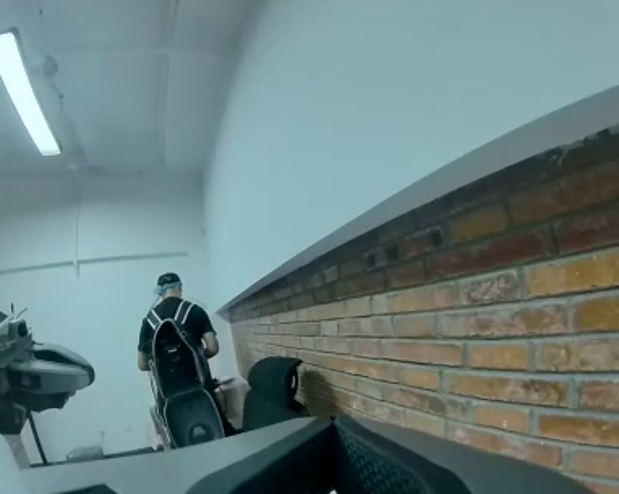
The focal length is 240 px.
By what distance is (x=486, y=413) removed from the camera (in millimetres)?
310

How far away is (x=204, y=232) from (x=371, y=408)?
2.622 metres

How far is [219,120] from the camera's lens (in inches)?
73.69

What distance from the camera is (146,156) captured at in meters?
2.486

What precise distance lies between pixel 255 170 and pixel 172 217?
7.089ft

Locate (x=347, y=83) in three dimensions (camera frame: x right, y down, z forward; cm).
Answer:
(7.0, -33.7, 47.0)

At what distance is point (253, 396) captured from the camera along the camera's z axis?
935 mm

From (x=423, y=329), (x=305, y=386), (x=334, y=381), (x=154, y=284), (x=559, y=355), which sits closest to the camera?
(x=559, y=355)

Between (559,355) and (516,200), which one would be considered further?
(516,200)

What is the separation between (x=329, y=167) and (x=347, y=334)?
0.472m

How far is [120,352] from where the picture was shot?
2006 millimetres

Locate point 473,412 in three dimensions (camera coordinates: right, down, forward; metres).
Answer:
(0.311, 0.301, 0.332)

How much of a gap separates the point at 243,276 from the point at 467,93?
1125 millimetres

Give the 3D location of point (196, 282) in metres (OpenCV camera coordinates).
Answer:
(-1.245, 0.359, 2.589)

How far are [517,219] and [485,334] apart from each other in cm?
20.3

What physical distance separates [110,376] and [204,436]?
1.468 m

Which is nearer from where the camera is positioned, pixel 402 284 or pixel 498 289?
pixel 498 289

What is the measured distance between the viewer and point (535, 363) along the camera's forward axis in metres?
0.259

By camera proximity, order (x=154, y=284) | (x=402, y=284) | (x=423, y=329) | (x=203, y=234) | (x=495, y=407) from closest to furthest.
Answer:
(x=495, y=407)
(x=423, y=329)
(x=402, y=284)
(x=154, y=284)
(x=203, y=234)

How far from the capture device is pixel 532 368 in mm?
262

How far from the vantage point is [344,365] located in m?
0.707

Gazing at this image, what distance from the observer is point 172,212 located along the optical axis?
271.8cm
